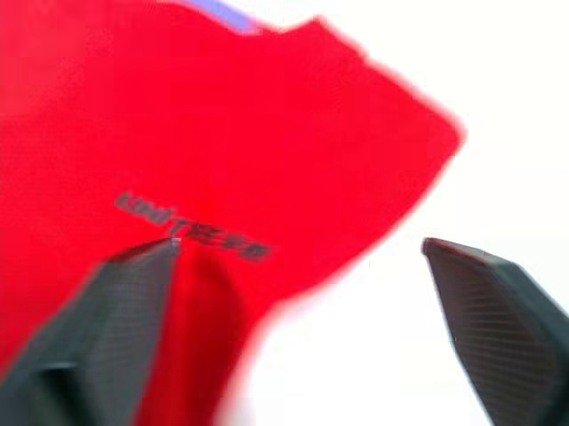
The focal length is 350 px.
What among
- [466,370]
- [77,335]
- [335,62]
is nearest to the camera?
[77,335]

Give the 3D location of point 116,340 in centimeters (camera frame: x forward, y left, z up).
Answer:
(6.4, 3.1, -2.4)

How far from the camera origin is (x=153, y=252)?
0.08m

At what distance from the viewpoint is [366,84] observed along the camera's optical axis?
171mm

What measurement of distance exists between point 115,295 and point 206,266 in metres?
0.04

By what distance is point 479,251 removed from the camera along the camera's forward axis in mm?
82

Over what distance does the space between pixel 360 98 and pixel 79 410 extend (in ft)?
0.51

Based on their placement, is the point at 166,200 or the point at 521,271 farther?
the point at 166,200

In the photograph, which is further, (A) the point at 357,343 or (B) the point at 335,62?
(B) the point at 335,62

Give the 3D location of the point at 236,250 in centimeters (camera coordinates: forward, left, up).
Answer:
(11.1, 1.6, -1.3)

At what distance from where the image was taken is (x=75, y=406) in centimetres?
5.7

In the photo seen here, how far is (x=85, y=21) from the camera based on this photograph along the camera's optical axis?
0.494 feet

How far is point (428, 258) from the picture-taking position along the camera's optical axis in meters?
0.10

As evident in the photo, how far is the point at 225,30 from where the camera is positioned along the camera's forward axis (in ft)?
0.56

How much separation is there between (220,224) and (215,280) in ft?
0.06

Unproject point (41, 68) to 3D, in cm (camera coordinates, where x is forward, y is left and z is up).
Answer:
(13.7, 9.7, 5.6)

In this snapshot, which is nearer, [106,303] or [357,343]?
[106,303]

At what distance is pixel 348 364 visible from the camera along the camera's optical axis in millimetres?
111

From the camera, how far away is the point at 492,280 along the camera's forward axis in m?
0.07

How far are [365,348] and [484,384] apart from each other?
0.142 ft

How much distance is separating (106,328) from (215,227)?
5.7cm

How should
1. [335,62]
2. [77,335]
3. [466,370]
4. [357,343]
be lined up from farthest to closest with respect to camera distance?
[335,62]
[357,343]
[466,370]
[77,335]
